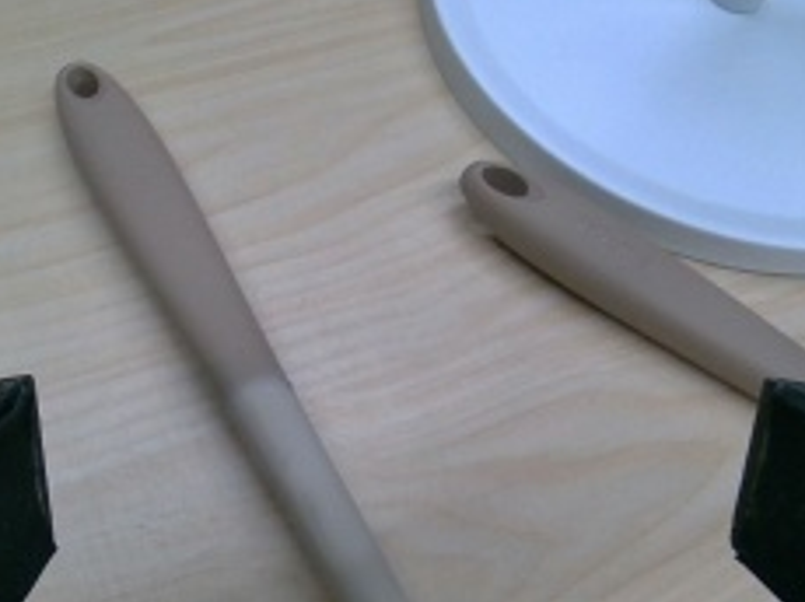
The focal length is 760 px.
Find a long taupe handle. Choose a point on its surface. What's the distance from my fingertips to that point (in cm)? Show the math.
Where the fingertips would meet: pixel (407, 453), depth ≈ 11.2 cm
Long taupe handle: pixel (579, 243), depth ≈ 20.1 cm
Ahead = object depth - fingertip depth = 20.1 - 11.2 = 8.9 cm
Right of the fingertips ≈ 5.4 cm
Down from the fingertips ≈ -5.0 cm
Total distance = √(ahead² + right² + down²) = √(8.9² + 5.4² + (-5.0)²) = 11.5 cm
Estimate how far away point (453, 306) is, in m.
0.207
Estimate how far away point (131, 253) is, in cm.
20.4
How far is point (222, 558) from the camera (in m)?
0.174
